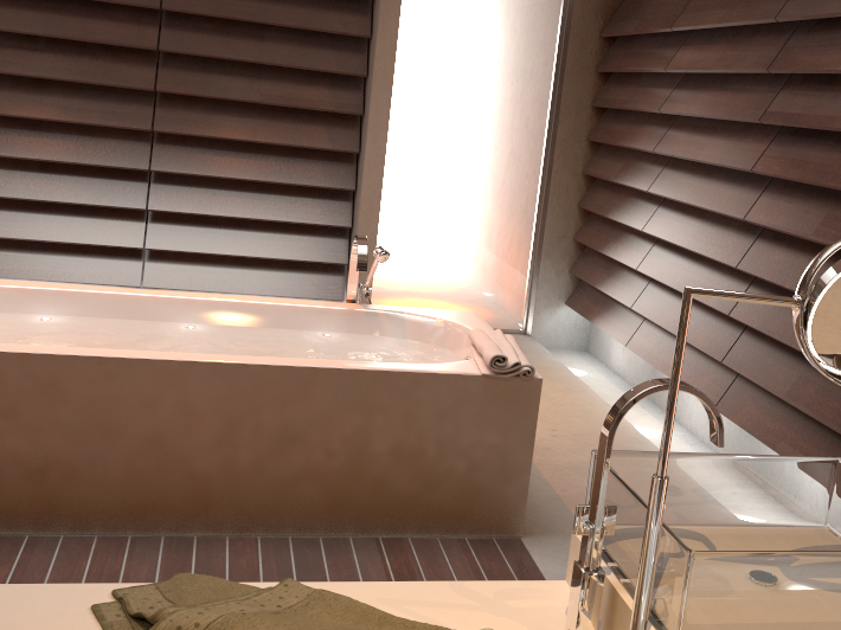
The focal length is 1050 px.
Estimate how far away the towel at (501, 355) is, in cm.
323.1
